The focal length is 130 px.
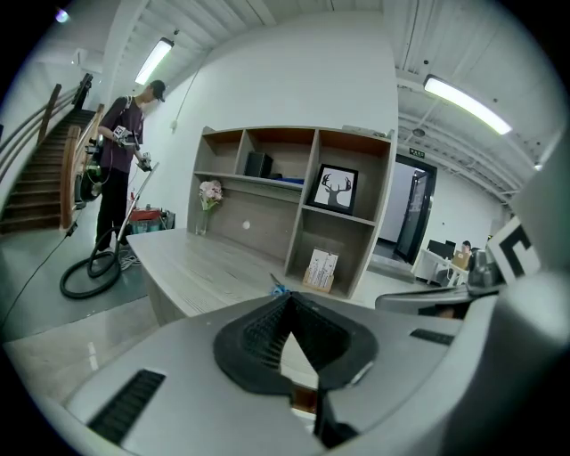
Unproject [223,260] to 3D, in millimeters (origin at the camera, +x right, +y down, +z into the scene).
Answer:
(-252, 133, 495)

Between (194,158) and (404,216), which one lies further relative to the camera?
(404,216)

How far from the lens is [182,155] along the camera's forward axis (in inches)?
37.84

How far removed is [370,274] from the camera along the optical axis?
234.9 centimetres

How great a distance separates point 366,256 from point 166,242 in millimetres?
799

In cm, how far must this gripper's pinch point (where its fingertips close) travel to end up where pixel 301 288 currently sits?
36.8

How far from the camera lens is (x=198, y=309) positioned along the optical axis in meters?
0.250

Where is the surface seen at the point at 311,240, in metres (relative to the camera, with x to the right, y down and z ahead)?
(0.106, 0.061, 0.578)

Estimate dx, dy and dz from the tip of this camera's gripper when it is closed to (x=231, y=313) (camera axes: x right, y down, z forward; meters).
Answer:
(-0.041, -0.001, -0.041)

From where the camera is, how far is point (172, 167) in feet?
3.416

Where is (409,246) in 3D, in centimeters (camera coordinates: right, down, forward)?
(294.5, 46.6, 256.3)

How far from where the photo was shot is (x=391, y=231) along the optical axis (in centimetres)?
308.2

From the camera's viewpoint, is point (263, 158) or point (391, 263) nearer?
point (263, 158)

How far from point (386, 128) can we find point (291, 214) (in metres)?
0.563

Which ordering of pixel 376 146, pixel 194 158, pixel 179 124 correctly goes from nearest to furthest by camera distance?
pixel 376 146 → pixel 194 158 → pixel 179 124

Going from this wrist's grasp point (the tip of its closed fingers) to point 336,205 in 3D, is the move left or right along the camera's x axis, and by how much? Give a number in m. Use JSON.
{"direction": "right", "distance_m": 0.161}

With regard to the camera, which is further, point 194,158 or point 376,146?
point 194,158

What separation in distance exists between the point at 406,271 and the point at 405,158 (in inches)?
102.20

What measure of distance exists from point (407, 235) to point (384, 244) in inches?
26.06

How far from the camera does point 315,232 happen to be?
569 millimetres

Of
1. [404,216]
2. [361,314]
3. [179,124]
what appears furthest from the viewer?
[404,216]

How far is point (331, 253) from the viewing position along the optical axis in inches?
18.13

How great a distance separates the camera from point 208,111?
79.2cm

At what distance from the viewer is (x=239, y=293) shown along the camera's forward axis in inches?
13.63

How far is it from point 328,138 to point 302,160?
0.493ft

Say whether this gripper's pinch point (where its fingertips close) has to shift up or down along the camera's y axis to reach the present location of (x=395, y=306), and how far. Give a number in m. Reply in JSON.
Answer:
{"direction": "down", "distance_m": 0.047}

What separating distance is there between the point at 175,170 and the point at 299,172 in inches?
49.70
